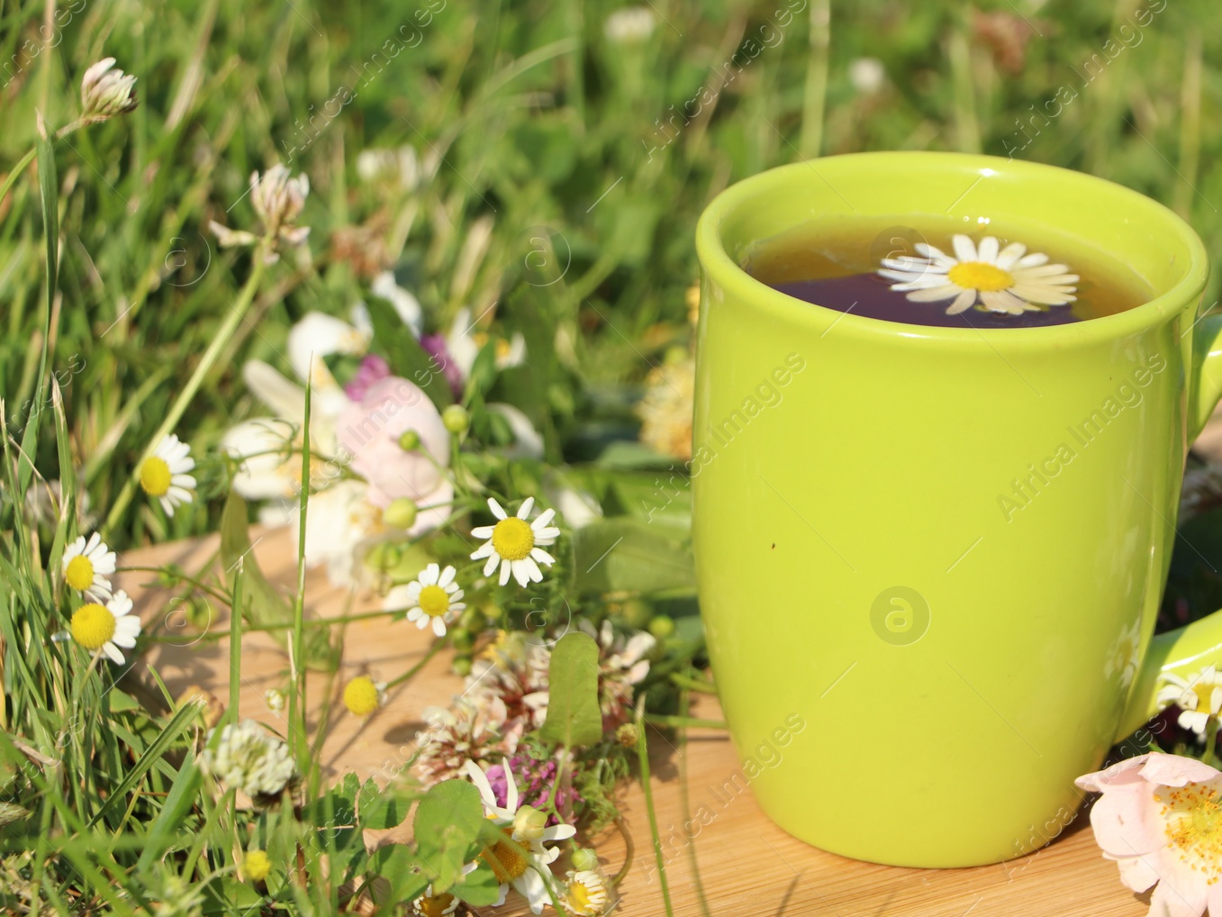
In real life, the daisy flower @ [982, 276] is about 3 centimeters long.
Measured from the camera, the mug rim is 29 centimeters away.
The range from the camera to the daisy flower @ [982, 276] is 33 centimeters.
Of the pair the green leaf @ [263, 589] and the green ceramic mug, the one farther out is the green leaf.
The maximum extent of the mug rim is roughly 8 centimeters.
